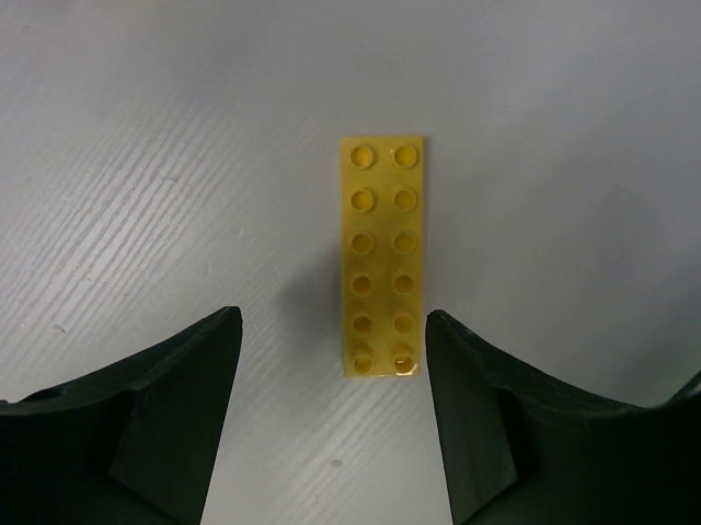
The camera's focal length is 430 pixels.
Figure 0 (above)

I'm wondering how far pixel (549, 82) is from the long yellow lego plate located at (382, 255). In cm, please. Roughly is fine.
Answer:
About 9 centimeters
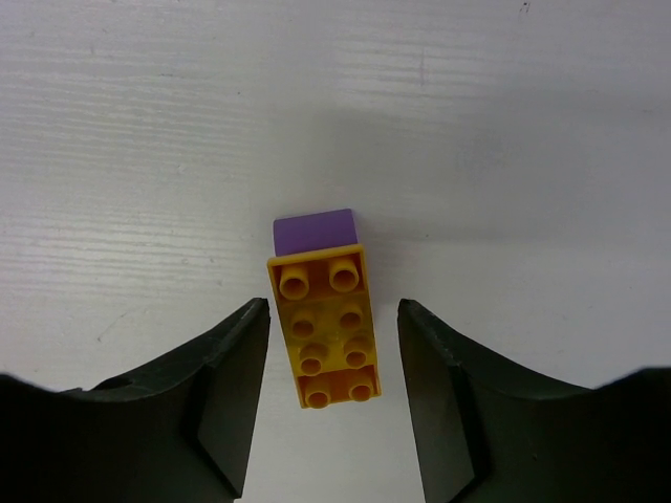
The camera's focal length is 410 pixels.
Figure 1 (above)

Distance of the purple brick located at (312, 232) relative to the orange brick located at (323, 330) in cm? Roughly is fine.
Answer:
About 4 centimeters
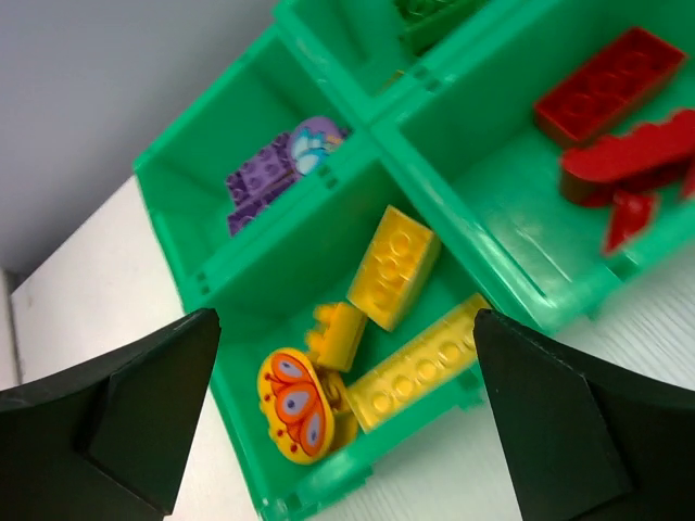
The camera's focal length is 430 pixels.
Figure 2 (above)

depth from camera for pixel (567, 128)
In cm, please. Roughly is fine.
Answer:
About 21 centimeters
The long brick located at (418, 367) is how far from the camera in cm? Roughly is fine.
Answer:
About 23 centimeters
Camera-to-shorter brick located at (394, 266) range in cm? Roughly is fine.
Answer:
About 23 centimeters
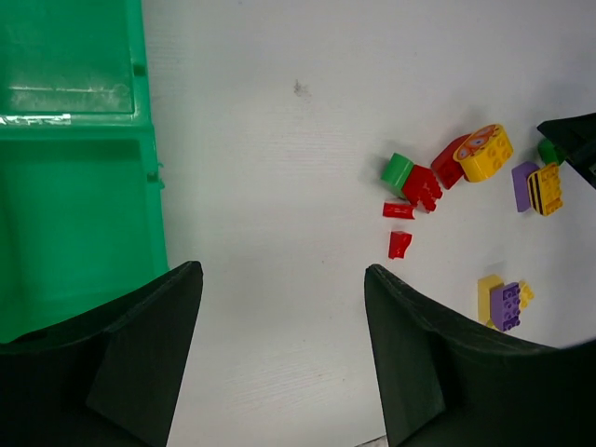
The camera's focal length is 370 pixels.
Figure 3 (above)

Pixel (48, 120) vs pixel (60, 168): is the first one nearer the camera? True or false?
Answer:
True
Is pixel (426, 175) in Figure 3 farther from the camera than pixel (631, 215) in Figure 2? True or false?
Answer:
True
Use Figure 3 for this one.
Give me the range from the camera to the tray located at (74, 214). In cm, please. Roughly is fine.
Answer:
About 29 centimeters
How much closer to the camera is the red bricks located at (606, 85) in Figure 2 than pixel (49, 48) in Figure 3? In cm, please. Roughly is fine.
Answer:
5 centimeters
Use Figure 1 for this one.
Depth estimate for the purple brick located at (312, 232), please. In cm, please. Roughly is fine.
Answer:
About 15 centimeters
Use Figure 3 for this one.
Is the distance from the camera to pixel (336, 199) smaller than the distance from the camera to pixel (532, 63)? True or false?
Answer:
True
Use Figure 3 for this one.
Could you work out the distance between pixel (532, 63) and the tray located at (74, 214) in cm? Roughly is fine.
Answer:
About 54 centimeters
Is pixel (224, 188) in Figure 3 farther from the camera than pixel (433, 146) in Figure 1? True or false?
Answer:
True
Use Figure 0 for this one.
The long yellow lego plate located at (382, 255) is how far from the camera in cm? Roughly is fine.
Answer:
About 17 centimeters
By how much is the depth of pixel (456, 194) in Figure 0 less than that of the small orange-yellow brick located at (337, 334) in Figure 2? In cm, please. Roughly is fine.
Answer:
7 centimeters
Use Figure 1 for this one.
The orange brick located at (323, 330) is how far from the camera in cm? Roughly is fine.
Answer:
About 14 centimeters
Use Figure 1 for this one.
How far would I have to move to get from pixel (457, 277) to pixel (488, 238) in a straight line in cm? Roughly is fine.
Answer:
About 2 centimeters
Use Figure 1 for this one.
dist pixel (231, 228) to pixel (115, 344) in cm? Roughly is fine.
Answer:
About 8 centimeters
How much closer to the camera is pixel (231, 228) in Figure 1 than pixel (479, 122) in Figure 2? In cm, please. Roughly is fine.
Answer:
5 centimeters
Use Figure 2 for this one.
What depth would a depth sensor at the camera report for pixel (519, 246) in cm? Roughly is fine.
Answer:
About 23 centimeters
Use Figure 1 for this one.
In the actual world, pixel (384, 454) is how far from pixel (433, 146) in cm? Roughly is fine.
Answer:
About 17 centimeters
